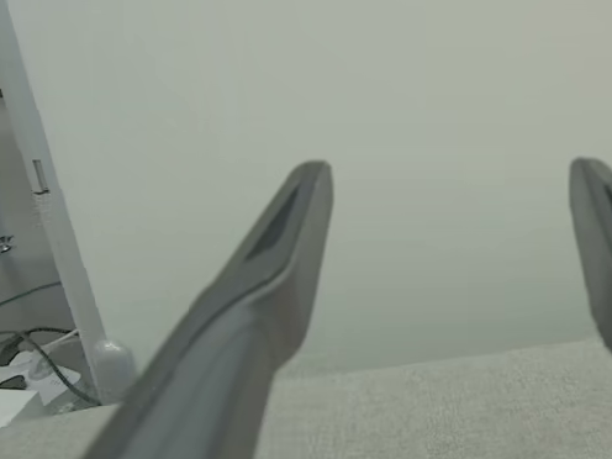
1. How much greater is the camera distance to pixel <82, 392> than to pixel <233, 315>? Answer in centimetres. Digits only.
93.4
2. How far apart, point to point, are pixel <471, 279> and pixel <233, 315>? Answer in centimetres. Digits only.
57.3
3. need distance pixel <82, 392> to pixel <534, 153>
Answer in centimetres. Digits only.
77.9
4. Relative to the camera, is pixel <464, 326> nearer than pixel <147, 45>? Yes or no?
No
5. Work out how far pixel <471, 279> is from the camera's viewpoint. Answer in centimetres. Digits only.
62.1
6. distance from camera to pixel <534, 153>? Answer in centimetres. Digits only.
54.6
